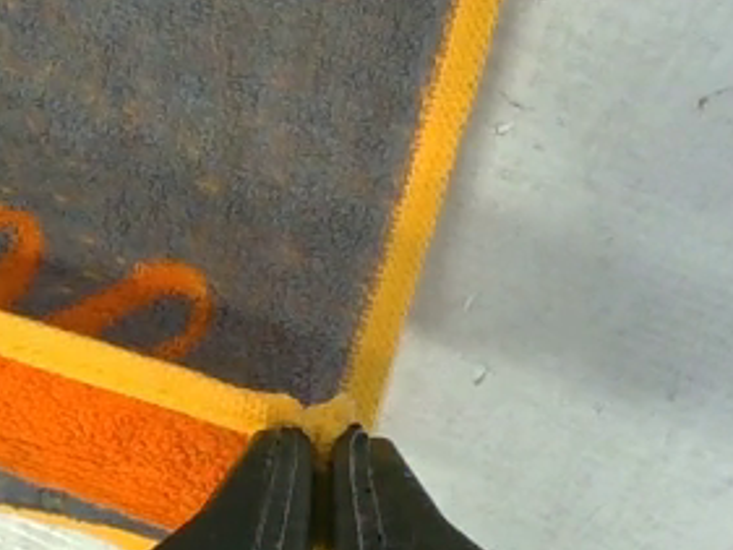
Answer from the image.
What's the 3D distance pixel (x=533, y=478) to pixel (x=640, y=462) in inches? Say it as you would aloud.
One inch.
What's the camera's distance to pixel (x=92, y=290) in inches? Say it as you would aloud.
Eight inches.
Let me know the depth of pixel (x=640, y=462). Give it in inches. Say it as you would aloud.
Eight inches.
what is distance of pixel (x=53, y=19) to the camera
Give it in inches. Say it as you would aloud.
Eight inches.
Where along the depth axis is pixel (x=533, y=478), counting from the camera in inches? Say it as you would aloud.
Nine inches.
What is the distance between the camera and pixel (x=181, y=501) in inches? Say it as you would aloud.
Eight inches.
